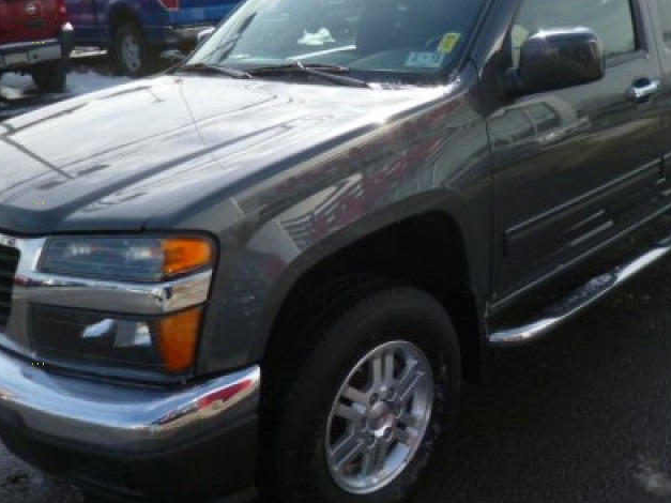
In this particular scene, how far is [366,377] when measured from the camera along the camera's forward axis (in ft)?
8.36

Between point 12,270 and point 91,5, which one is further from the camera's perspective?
point 91,5

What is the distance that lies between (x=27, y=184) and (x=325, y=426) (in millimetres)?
1083

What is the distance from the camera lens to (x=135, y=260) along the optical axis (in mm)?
2051

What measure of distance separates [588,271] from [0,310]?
3446mm

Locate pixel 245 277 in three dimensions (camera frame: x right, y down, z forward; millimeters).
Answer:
(-225, 66, 2091)

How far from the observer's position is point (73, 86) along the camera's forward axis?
478 inches

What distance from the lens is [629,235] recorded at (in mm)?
3703

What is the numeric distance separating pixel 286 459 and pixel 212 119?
1115 mm

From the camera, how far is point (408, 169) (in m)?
2.47

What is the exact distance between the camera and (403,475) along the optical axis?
105 inches

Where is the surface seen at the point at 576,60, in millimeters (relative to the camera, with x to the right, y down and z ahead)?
(797, -632, 2707)

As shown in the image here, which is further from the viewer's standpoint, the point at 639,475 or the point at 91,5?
the point at 91,5

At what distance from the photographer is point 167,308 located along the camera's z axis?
202cm

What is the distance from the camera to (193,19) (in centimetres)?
1098

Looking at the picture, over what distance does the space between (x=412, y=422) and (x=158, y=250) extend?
1103 mm

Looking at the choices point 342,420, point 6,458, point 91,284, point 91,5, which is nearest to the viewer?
point 91,284

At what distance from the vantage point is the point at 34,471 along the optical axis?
10.1 feet

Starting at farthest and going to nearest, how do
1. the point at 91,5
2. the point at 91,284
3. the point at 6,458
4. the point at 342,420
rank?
the point at 91,5 > the point at 6,458 > the point at 342,420 > the point at 91,284

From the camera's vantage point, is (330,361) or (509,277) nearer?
(330,361)

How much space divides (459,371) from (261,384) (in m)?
0.83

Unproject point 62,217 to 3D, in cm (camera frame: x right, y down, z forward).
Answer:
(-69, -9, 214)

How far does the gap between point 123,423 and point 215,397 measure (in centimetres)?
22
